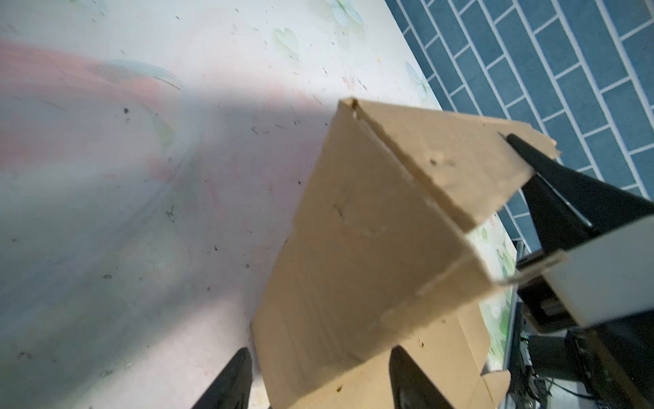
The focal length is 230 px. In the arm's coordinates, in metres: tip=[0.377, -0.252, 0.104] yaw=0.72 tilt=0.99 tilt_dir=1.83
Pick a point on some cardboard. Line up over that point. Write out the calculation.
Cardboard: at (412, 173)
Where the gripper would land: (241, 343)
Error right in the image ≈ -0.009 m (measured parallel to the ground, though from here the point appears right of the landing spot)
Error up in the image ≈ 0.045 m
Image right, in the arm's axes = (cos(yaw), sin(yaw)) = (cos(0.72), sin(0.72)) = (0.752, 0.659)
Image up, in the arm's axes = (-sin(yaw), cos(yaw)) = (-0.659, 0.752)
Move = error right * image right + error up * image up = -0.009 * (0.752, 0.659) + 0.045 * (-0.659, 0.752) = (-0.036, 0.028) m
New position = tip + move = (0.377, -0.252) + (-0.036, 0.028) = (0.341, -0.224) m
Distance to move = sqrt((-0.036)^2 + 0.028^2) = 0.046 m
Lined up before moving (within 0.02 m)? 0.046 >= 0.02, so no
